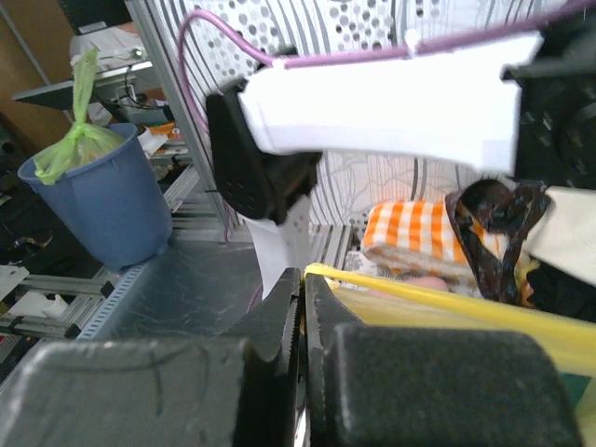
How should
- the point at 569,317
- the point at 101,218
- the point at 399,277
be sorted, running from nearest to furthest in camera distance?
the point at 569,317 < the point at 399,277 < the point at 101,218

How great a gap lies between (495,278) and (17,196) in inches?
160.23

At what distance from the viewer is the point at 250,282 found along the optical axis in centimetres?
76.8

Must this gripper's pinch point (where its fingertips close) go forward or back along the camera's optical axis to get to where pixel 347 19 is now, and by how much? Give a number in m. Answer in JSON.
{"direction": "forward", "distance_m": 0.415}

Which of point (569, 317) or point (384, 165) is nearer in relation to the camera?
point (569, 317)

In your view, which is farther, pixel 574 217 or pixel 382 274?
pixel 382 274

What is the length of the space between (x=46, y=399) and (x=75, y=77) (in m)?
0.935

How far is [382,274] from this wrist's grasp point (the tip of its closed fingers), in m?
0.597

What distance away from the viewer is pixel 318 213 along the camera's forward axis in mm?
861

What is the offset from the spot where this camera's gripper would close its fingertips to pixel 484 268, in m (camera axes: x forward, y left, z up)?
(0.445, -0.306, -0.048)

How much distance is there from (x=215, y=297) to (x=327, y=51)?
20.32 inches

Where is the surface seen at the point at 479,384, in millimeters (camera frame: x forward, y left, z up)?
(30, -15, -13)

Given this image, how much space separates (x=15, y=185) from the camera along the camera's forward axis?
11.411 ft

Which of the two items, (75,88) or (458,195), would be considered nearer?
(458,195)

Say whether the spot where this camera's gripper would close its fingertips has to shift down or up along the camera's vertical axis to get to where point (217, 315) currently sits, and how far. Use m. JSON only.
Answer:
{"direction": "down", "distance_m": 0.153}

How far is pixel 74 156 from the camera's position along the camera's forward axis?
0.715 metres

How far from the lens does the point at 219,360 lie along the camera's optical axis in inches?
1.29

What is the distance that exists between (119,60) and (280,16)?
47.8 centimetres

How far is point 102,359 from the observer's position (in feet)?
0.108

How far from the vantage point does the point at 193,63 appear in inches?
26.64

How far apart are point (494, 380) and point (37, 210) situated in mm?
3927

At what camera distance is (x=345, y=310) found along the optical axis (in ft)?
0.314

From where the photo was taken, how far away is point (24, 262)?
2738 mm

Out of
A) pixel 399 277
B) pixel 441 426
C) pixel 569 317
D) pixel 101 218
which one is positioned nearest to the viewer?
pixel 441 426

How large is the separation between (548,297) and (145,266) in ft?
2.694

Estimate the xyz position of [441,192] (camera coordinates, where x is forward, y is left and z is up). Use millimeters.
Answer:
(737, -291, 74)

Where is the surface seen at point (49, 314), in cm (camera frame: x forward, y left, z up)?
(81.0, 56.6, -19.4)
